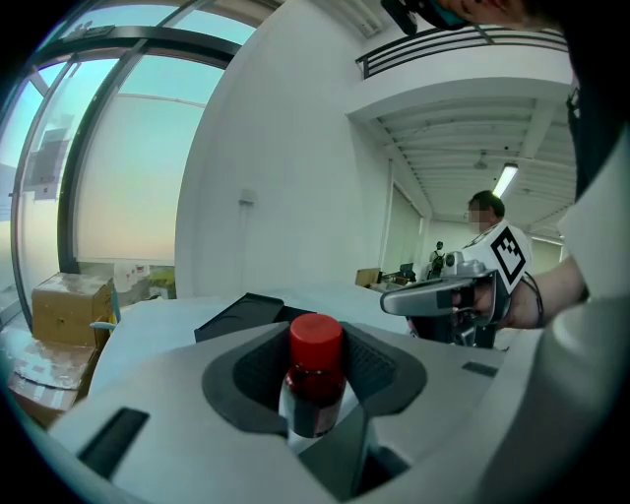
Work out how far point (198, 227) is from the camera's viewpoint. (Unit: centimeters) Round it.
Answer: 66 centimetres
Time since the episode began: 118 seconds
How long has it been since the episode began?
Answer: It has been 118 seconds since the episode began.
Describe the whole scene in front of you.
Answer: A small bottle with a red top sits between the dark jaws of the gripper, above a pale table. Behind it is a white-walled room with tall windows and cardboard boxes on the left, and a railed upper level on the right. A person's hand holds a grey device with a black-and-white marker on it, and another person is further back.
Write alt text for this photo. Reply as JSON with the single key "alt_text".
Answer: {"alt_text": "Fisheye view of a gripper around a small bottle with a red top, in a bright white room with tall windows, cardboard boxes and people in the background."}
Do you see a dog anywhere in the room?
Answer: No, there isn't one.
